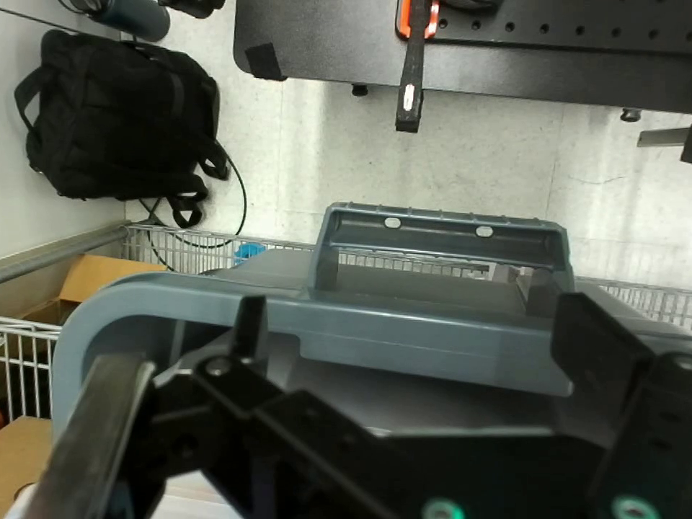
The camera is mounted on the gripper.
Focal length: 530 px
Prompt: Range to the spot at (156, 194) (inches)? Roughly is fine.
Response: 45

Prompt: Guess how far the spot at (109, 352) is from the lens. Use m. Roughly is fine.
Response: 0.31

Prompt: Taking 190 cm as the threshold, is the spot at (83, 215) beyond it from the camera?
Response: No.

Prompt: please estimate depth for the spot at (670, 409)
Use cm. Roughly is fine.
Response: 9

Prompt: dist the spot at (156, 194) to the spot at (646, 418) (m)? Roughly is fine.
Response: 1.17

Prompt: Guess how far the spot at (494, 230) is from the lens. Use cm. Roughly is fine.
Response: 32

